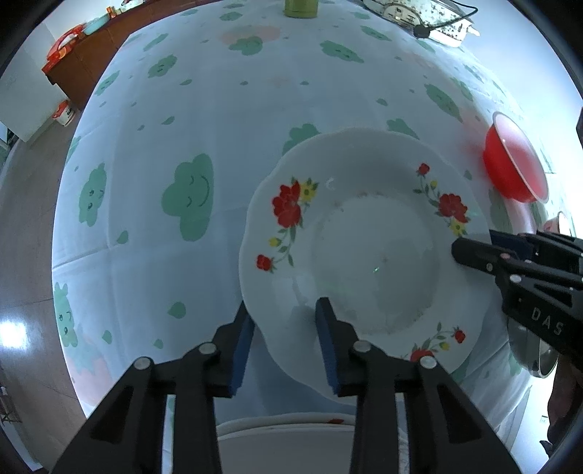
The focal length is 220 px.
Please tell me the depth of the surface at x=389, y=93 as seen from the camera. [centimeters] about 17.8 centimeters
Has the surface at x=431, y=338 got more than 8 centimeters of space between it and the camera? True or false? true
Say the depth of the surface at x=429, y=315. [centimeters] about 12.9 centimeters
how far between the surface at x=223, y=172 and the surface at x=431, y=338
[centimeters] about 19.2 centimeters
